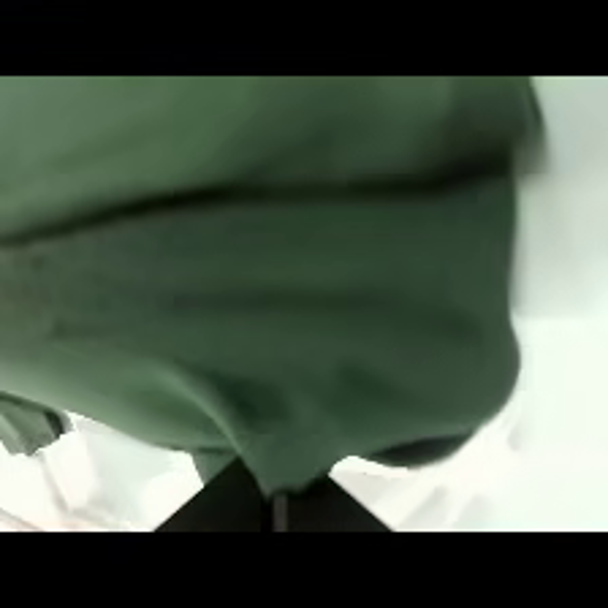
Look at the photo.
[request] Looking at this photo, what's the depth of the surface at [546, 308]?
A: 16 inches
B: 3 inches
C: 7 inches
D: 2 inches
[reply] C
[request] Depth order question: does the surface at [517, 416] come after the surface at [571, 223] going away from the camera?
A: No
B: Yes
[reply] B
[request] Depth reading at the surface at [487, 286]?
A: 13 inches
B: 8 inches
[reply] B
